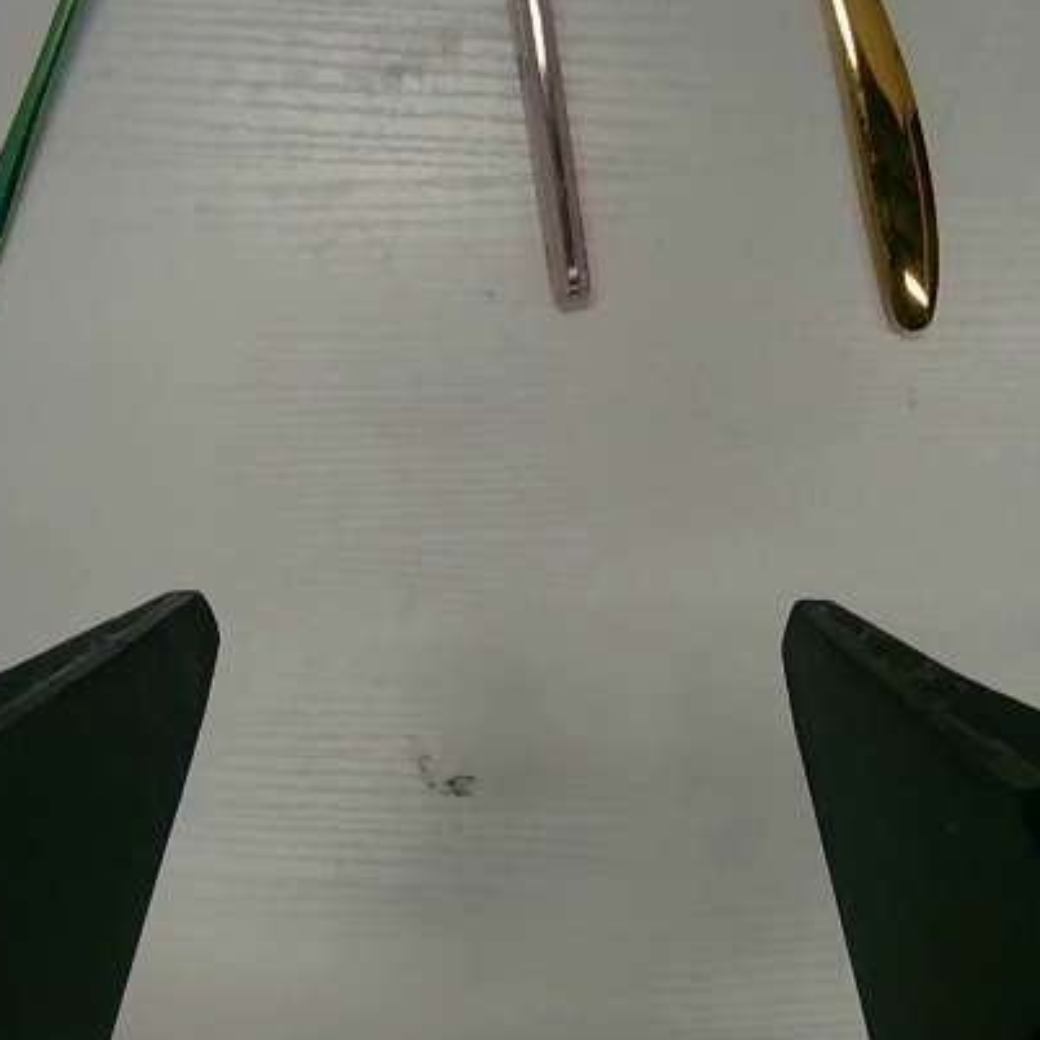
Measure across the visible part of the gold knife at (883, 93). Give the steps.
Real size ≈ 1.6 cm
Edges: (848, 100), (911, 88)
Apparent size = sqrt((911 - 848)^2 + (100 - 88)^2) = 64 px
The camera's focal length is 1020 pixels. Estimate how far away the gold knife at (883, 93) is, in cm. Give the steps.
Distance from the camera = focal length * real size / apparent size = 1020 * 1.6 / 64 = 25.5 cm
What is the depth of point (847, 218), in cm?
25.5
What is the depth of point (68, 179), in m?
0.253
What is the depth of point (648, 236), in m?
0.255
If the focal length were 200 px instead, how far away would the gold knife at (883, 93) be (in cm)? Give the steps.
Distance from the camera = focal length * real size / apparent size = 200 * 1.6 / 64 = 5.0 cm
